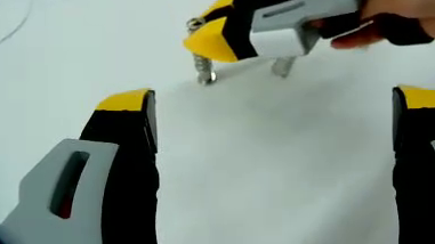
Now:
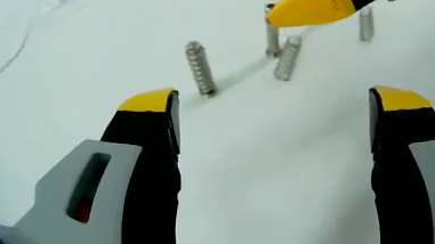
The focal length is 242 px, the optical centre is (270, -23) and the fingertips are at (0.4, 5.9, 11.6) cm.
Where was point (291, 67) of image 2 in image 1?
[289, 64]
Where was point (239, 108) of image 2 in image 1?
[236, 101]
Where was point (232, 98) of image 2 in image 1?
[230, 90]
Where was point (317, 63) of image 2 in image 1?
[315, 63]
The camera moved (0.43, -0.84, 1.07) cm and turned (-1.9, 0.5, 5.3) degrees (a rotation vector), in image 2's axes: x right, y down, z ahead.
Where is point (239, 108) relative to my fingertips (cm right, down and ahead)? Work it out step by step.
Same point in image 1: (236, 101)
Lens distortion: too large to triangulate
Estimated depth ~ 18.1 cm
Right of the camera ~ -2.6 cm
Down from the camera ~ 11.1 cm
From the fingertips = (right, down, depth) - fingertips = (-2.6, 11.1, 18.1) - (0.4, 5.9, 11.6) = (-3.0, 5.2, 6.5) cm
Would closing now pinch that exact spot? no
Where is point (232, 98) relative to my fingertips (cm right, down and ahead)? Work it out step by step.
Same point in image 1: (230, 90)
Lens distortion: too large to triangulate
Estimated depth ~ 19.1 cm
Right of the camera ~ -3.3 cm
Down from the camera ~ 10.6 cm
From the fingertips = (right, down, depth) - fingertips = (-3.3, 10.6, 19.1) - (0.4, 5.9, 11.6) = (-3.7, 4.7, 7.5) cm
Would closing now pinch that exact spot? no
